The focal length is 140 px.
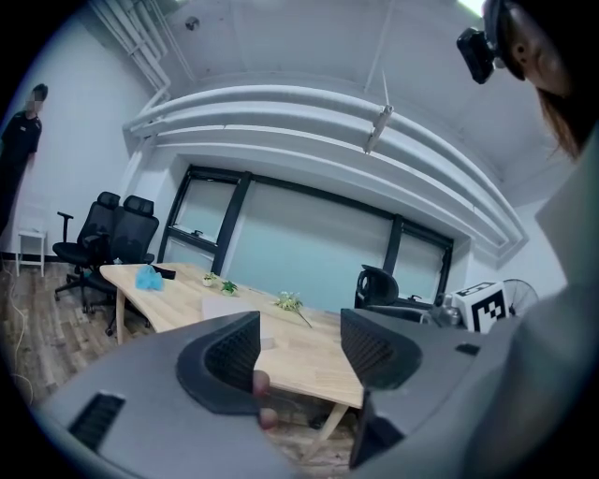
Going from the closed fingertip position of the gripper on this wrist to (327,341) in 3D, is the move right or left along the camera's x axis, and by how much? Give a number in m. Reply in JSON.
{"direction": "right", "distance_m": 0.116}

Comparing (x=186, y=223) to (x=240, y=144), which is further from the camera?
(x=186, y=223)

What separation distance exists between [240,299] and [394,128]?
52.48 inches

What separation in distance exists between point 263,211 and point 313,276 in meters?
0.840

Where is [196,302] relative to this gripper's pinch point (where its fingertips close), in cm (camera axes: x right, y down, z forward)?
(-51.3, 24.8, 44.6)

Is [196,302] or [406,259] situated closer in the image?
[196,302]

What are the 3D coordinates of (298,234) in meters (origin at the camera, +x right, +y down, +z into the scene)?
(-0.028, -0.059, 1.402)

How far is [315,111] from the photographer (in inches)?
30.60

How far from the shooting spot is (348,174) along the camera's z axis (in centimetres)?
108.3

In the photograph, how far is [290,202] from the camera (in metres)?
1.439

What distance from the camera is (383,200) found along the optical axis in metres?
1.150

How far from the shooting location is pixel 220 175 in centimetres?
144.6

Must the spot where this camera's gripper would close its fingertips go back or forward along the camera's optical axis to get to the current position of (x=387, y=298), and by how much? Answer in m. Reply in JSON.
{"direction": "forward", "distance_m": 0.447}

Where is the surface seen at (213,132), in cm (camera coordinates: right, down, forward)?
(-90.2, -112.2, 111.2)

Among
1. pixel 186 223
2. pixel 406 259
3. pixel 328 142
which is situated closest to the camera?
pixel 328 142

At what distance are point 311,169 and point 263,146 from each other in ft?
1.709

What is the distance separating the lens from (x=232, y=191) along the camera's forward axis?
1472mm

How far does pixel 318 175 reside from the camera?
1.120 meters

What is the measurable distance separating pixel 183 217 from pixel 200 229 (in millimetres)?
360

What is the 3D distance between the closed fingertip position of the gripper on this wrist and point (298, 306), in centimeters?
86.9

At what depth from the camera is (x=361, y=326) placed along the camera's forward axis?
0.070 meters

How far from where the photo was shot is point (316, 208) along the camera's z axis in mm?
1417

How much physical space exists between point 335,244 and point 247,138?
4.436 feet

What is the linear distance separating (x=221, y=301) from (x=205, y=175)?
63.78 inches

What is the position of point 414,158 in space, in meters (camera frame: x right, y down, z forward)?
(0.820, -0.593, 0.774)

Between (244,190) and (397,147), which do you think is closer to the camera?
(397,147)

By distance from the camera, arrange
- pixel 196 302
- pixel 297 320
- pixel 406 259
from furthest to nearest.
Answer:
pixel 406 259, pixel 297 320, pixel 196 302
